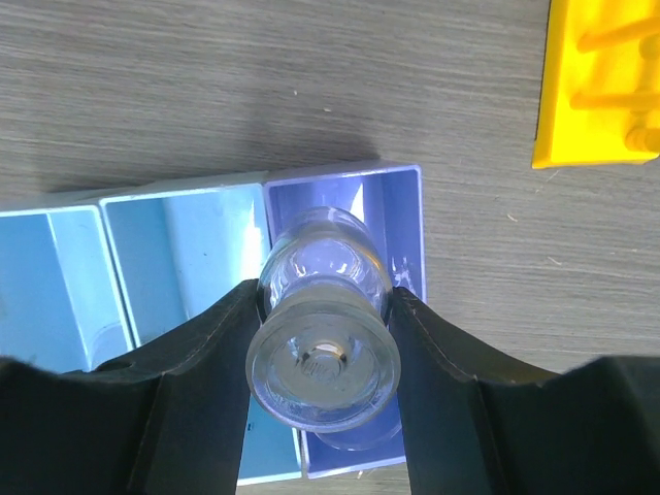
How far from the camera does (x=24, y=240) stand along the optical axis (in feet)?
0.757

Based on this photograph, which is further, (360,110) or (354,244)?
(360,110)

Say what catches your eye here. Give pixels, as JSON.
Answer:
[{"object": "small clear beaker", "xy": [322, 356]}]

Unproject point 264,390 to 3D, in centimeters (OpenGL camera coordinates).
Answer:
(-1.7, -3.7, -10.4)

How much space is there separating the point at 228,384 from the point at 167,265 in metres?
0.166

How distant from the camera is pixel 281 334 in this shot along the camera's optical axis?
10.1 centimetres

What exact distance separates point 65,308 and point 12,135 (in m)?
0.110

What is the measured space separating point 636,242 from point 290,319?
29.6cm

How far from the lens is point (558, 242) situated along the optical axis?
282mm

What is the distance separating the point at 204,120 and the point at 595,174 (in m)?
0.258

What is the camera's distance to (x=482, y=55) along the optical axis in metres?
0.244

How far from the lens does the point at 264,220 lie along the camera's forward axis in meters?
0.187

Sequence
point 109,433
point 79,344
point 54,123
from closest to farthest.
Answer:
point 109,433 < point 54,123 < point 79,344

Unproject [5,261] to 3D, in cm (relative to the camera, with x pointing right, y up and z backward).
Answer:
(-17.8, -0.8, -21.9)

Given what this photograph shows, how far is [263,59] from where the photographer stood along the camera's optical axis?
0.236 m

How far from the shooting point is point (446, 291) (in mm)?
286

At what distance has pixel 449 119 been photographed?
0.253m

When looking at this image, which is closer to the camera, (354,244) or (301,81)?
(354,244)
